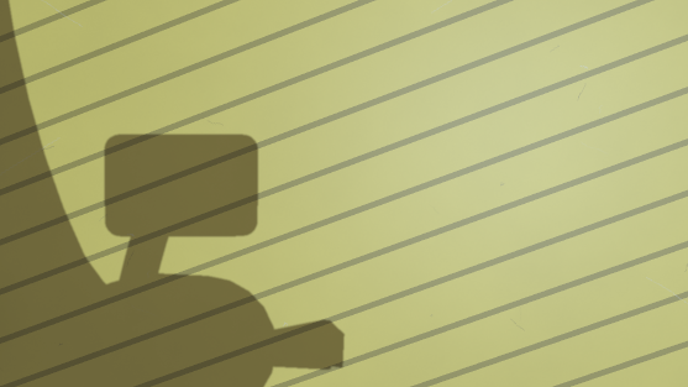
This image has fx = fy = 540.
distance between the surface at [388, 304] and the surface at [419, 225] = 1.5 in.
direct distance the surface at [612, 84]–the surface at [199, 197] = 7.5 in.
the surface at [612, 84] camera distance = 9.2 in.
